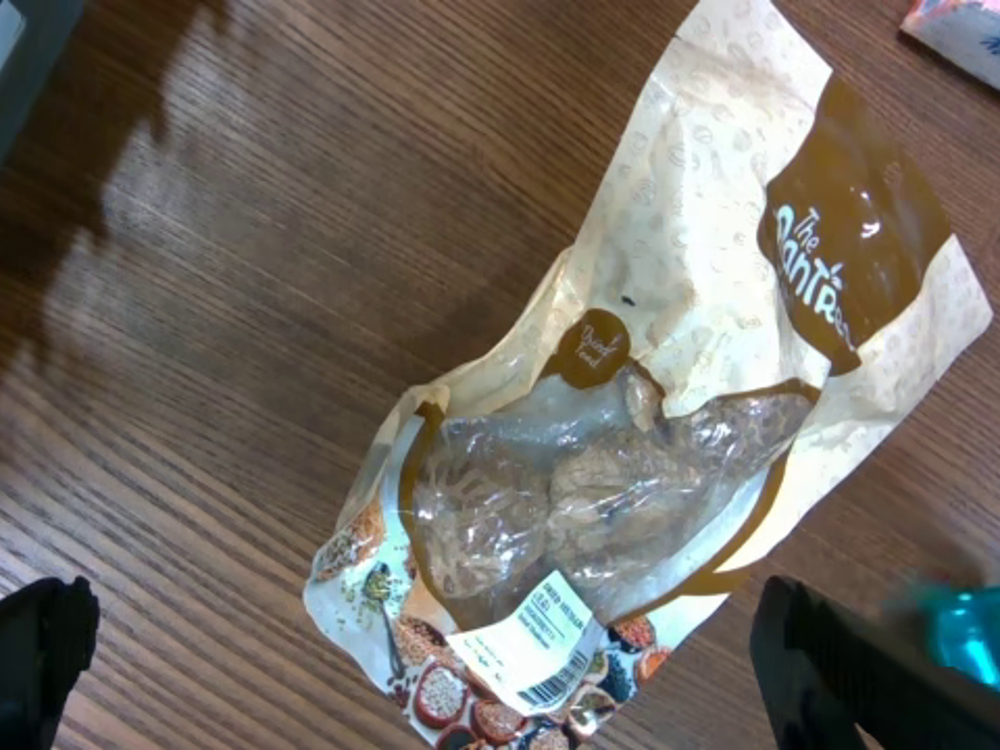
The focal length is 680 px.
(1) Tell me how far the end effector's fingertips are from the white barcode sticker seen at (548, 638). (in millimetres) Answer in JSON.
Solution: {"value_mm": 113}
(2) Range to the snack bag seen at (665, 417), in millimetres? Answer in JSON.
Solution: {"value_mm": 184}
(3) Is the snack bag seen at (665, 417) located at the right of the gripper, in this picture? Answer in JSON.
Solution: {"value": true}
